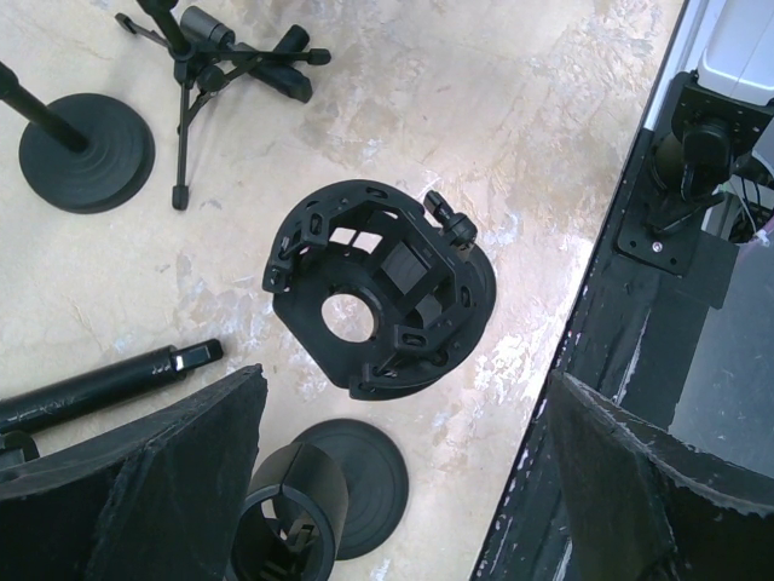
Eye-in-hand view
Please report the left/right offset of the thin stand at (86,151) from the gripper. Reply in plain English.
Answer:
The side-to-side move that centers the gripper on the thin stand at (86,151) is 29.4 cm to the left.
For the next grasp on the small black tripod stand at (201,45), shift left or shift right? Reply in plain English.
Answer:
Horizontally, the small black tripod stand at (201,45) is offset from the gripper to the left.
Depth reading at the small black tripod stand at (201,45)? Reply in plain English.
Answer:
The range from the camera to the small black tripod stand at (201,45) is 45.2 cm.
Please estimate how far the thin stand at (86,151) lies ahead of the gripper tips along its pointing axis. Reply in plain English.
Answer:
The forward distance from the fingertips along the tool axis to the thin stand at (86,151) is 31.1 cm.
